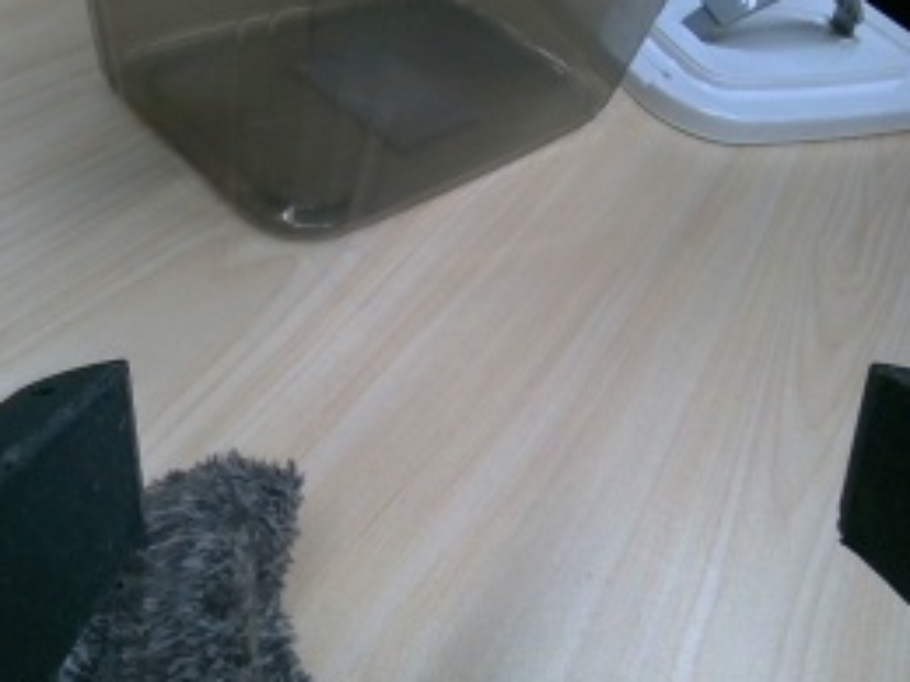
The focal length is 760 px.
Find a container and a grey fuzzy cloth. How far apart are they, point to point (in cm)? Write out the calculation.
Container: pixel (348, 57), depth ≈ 19.9 cm
Grey fuzzy cloth: pixel (183, 680), depth ≈ 11.9 cm
Difference across the image ≈ 12.9 cm
Depth difference = 19.9 - 11.9 = 8.0 cm
Distance = √(difference across the image² + depth difference²) = √(12.9² + 8.0²) = 15.2 cm
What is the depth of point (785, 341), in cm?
27.0
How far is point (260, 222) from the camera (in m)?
0.25
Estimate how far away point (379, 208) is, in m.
0.26
